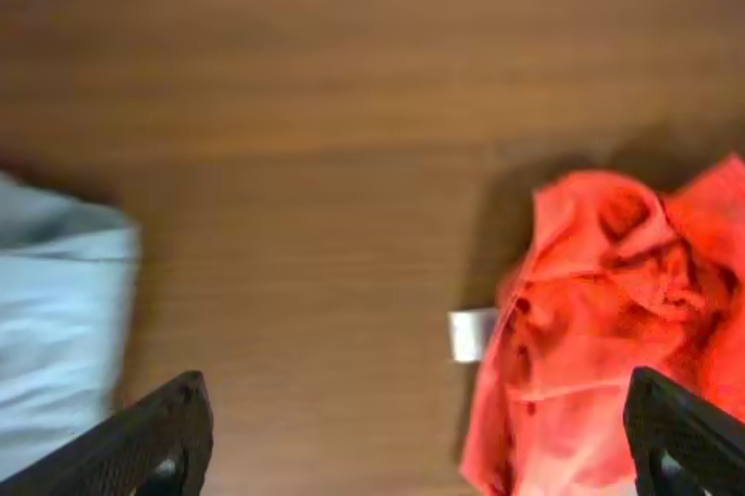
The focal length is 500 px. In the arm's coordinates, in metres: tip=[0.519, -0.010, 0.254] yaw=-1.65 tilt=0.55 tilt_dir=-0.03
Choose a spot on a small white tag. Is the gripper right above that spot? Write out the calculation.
Small white tag: pixel (473, 320)
Where the gripper would land: (430, 300)
Offset right in the image ≈ 0.030 m
Offset up in the image ≈ -0.014 m
Image right, in the arm's axes = (cos(yaw), sin(yaw)) = (cos(-1.65), sin(-1.65)) = (-0.079, -0.997)
Image up, in the arm's axes = (-sin(yaw), cos(yaw)) = (0.997, -0.079)
Move = offset right × image right + offset up × image up = 0.030 × (-0.079, -0.997) + (-0.014) × (0.997, -0.079) = (-0.016, -0.029) m
New position = tip + move = (0.519, -0.010) + (-0.016, -0.029) = (0.503, -0.039) m
Length of the move = √((-0.016)² + (-0.029)²) = 0.033 m
Lined up (within 0.02 m)? 0.033 ≥ 0.02, so no
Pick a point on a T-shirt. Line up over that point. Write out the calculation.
T-shirt: pixel (731, 281)
Where the gripper would land: (430, 300)
Offset right in the image ≈ 0.191 m
Offset up in the image ≈ 0.016 m
Image right, in the arm's axes = (cos(yaw), sin(yaw)) = (cos(-1.65), sin(-1.65)) = (-0.079, -0.997)
Image up, in the arm's axes = (-sin(yaw), cos(yaw)) = (0.997, -0.079)
Move = offset right × image right + offset up × image up = 0.191 × (-0.079, -0.997) + 0.016 × (0.997, -0.079) = (0.001, -0.192) m
New position = tip + move = (0.519, -0.010) + (0.001, -0.192) = (0.520, -0.202) m
Length of the move = √(0.001² + (-0.192)²) = 0.192 m
Lined up to begin with (within 0.02 m)? 0.192 ≥ 0.02, so no
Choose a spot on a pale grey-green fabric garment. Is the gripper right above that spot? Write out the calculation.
Pale grey-green fabric garment: pixel (30, 249)
Where the gripper would land: (430, 300)
Offset right in the image ≈ -0.224 m
Offset up in the image ≈ 0.029 m
Image right, in the arm's axes = (cos(yaw), sin(yaw)) = (cos(-1.65), sin(-1.65)) = (-0.079, -0.997)
Image up, in the arm's axes = (-sin(yaw), cos(yaw)) = (0.997, -0.079)
Move = offset right × image right + offset up × image up = -0.224 × (-0.079, -0.997) + 0.029 × (0.997, -0.079) = (0.047, 0.221) m
New position = tip + move = (0.519, -0.010) + (0.047, 0.221) = (0.566, 0.211) m
Length of the move = √(0.047² + 0.221²) = 0.226 m
Lined up (within 0.02 m)? 0.226 ≥ 0.02, so no
